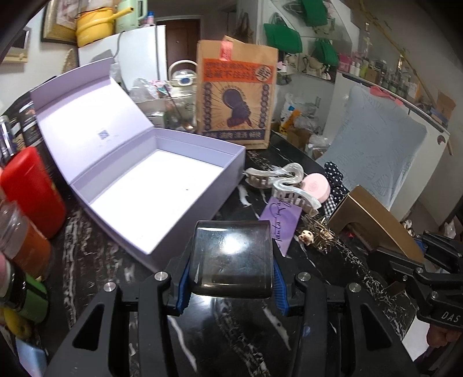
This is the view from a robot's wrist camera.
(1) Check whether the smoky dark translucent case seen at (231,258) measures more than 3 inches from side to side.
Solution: no
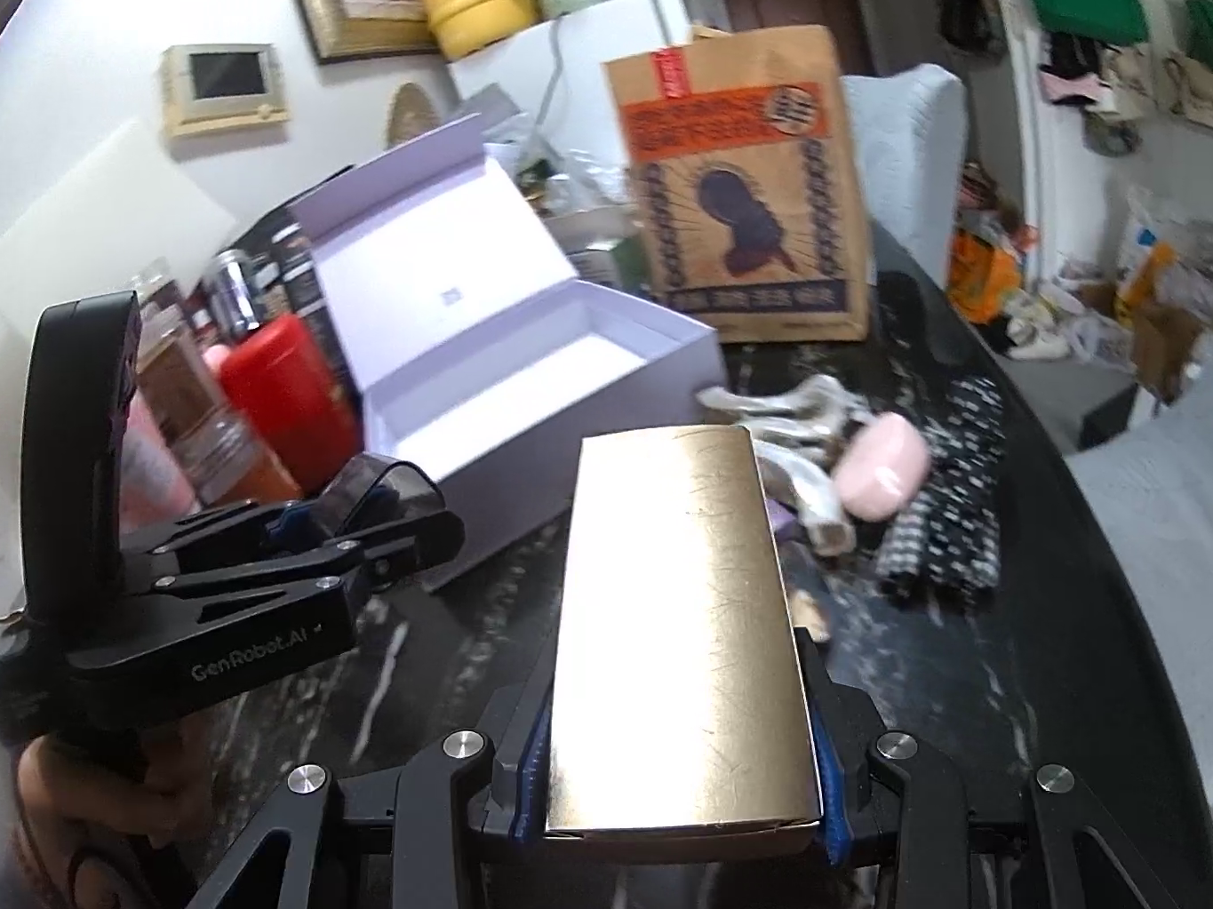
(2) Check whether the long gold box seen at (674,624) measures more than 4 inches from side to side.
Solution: no
